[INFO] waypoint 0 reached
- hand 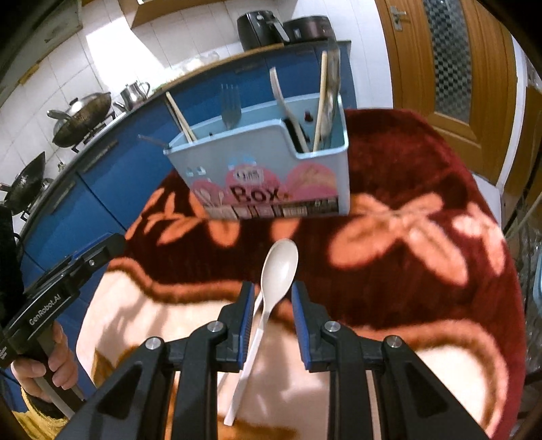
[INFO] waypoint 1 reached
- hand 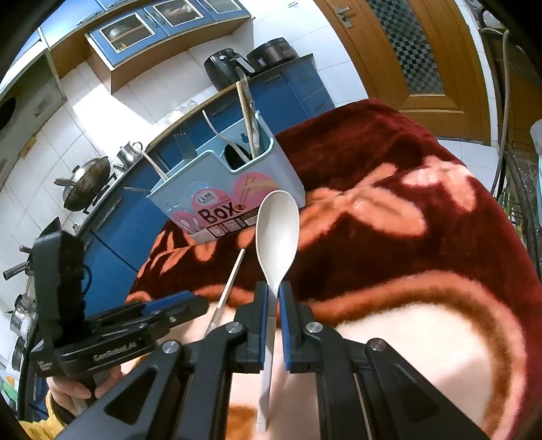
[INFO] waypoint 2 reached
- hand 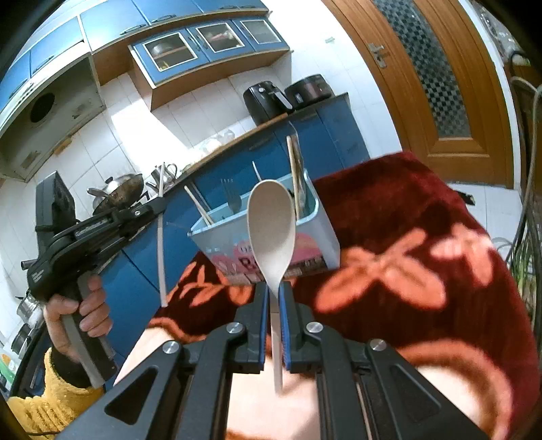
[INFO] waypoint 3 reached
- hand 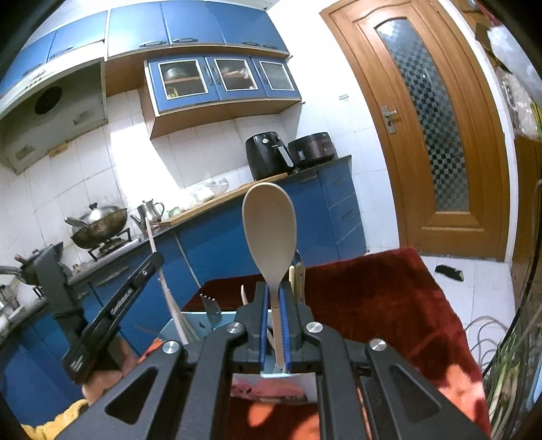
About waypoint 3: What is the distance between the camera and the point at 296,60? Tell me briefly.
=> The depth of the point at 296,60 is 117.3 centimeters.
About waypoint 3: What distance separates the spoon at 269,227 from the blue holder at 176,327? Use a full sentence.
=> The 3D distance between the spoon at 269,227 and the blue holder at 176,327 comes to 22.3 centimeters.
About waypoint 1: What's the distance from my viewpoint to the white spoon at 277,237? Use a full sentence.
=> The white spoon at 277,237 is at a depth of 13.1 centimeters.
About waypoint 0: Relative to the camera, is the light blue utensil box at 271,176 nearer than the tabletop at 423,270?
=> no
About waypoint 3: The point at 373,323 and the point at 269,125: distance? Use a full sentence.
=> The Euclidean distance from the point at 373,323 to the point at 269,125 measures 164.1 centimeters.
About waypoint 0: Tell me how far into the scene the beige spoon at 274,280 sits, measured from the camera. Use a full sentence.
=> The camera is separated from the beige spoon at 274,280 by 17.1 centimeters.
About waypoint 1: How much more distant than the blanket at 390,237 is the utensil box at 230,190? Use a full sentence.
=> The extra depth of the utensil box at 230,190 over the blanket at 390,237 is 8.2 centimeters.
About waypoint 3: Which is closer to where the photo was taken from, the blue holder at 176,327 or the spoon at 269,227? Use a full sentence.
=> In the depth comparison of the blue holder at 176,327 and the spoon at 269,227, the closer one is the spoon.
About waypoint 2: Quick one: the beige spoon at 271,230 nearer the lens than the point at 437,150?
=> yes
